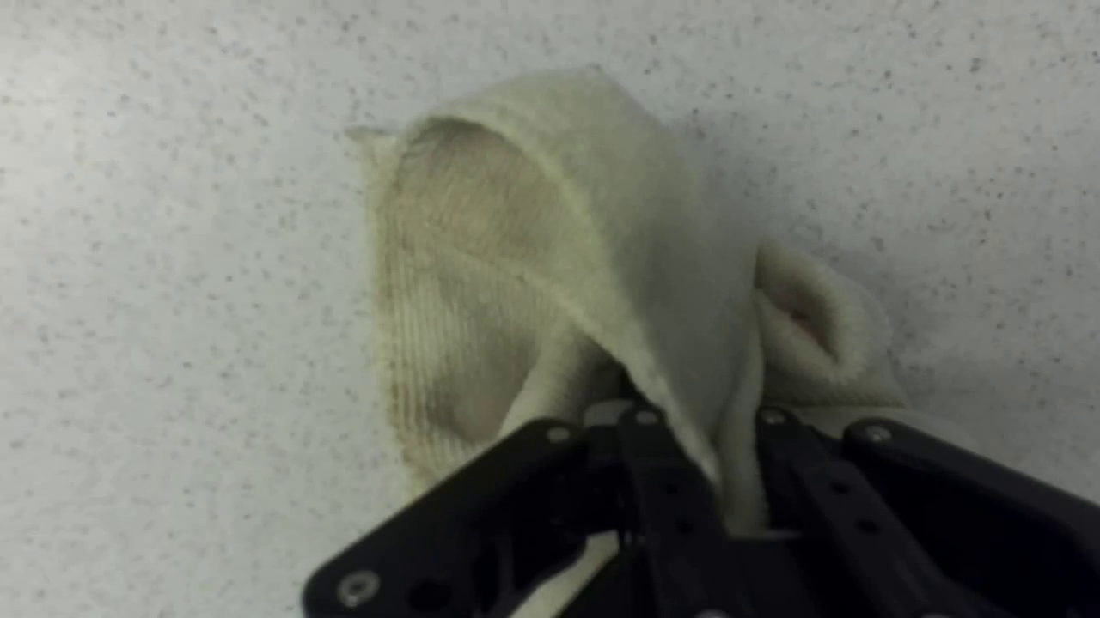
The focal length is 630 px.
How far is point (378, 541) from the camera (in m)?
0.09
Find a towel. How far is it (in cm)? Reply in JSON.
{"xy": [528, 320], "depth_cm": 15.7}
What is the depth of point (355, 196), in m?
0.16
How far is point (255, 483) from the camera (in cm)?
17.5
